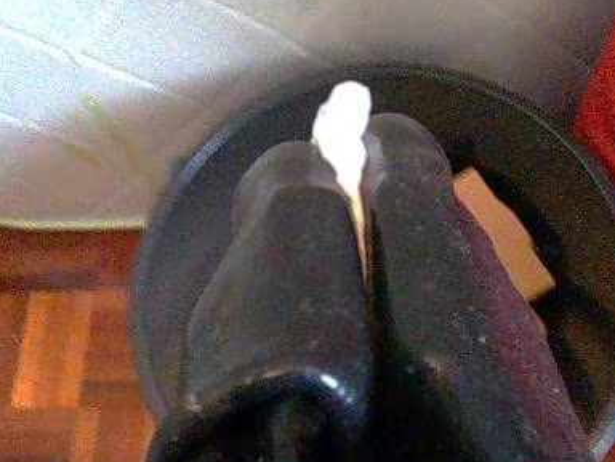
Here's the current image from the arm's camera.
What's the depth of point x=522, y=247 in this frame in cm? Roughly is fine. 46
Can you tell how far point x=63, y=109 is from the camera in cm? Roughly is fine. 54
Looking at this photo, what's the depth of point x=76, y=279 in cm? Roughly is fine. 74
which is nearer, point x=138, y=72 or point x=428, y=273 point x=428, y=273
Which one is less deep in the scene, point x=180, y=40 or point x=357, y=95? point x=357, y=95
